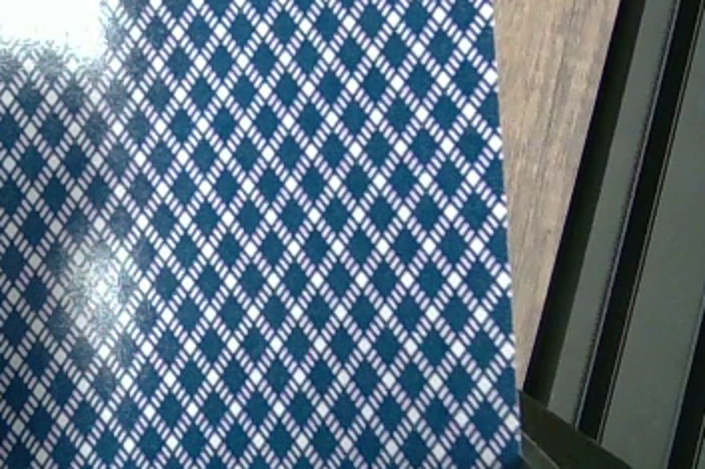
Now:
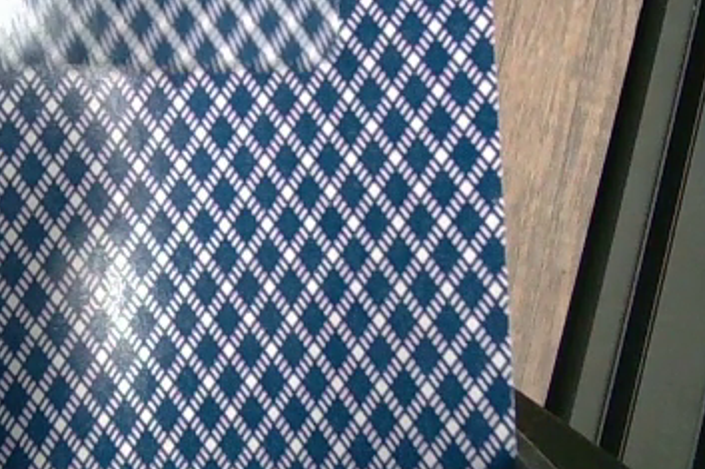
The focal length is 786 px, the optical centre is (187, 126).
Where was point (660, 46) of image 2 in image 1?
[648, 1]
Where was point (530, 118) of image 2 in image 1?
[515, 75]
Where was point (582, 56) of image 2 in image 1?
[568, 12]
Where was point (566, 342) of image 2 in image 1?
[551, 302]
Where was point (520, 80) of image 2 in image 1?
[505, 37]
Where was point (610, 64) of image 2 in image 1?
[597, 20]
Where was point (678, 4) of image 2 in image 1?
out of view
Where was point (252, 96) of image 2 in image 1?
moved
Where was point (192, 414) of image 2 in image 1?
moved
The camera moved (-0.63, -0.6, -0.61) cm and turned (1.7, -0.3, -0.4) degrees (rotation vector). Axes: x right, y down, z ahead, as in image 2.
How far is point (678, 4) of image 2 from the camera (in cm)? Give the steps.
Same point in image 1: out of view, so can't triangulate
Depth by eye ≈ 26.8 cm
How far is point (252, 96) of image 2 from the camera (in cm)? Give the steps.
Same point in image 1: it moved, so can't triangulate
Depth by eye ≈ 7.4 cm
